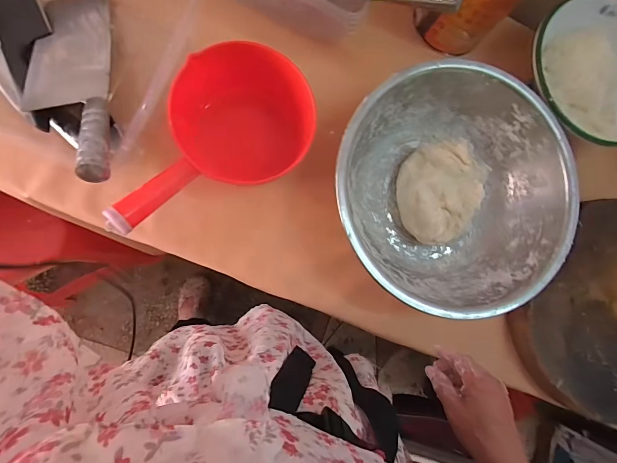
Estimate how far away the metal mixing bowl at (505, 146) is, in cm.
50.6
